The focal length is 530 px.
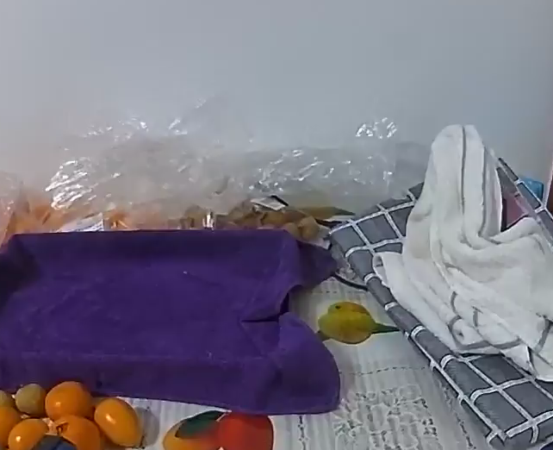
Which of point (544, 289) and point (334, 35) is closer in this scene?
point (544, 289)

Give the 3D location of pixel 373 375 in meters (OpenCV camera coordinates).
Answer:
(0.081, 0.125, 0.425)

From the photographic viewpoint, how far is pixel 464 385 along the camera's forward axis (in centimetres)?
37.1

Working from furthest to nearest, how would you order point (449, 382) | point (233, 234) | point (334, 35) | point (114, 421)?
point (334, 35)
point (233, 234)
point (449, 382)
point (114, 421)

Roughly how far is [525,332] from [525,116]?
0.398 m

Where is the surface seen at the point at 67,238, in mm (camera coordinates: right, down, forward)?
(-240, 11, 578)

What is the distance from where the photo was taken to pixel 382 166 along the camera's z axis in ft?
1.840

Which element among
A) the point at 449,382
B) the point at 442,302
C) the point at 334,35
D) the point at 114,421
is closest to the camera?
the point at 114,421

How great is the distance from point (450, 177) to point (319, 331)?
189 millimetres

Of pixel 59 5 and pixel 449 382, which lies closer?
pixel 449 382

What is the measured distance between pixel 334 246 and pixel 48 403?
35.3 cm

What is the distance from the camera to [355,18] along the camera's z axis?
61.1 cm

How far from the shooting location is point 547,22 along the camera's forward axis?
608mm

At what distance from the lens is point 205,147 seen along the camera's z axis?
2.008 feet

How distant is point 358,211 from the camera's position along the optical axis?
615mm

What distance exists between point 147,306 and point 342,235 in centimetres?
21.4

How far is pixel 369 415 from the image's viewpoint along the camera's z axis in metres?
0.386

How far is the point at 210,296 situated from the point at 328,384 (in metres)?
0.172

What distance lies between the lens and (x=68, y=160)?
2.074ft

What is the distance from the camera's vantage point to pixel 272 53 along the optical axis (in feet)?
2.062

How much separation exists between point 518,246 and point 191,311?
30.6 cm

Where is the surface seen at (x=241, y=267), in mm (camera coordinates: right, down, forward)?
(-37, 45, 560)

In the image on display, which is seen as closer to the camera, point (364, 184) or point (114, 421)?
point (114, 421)
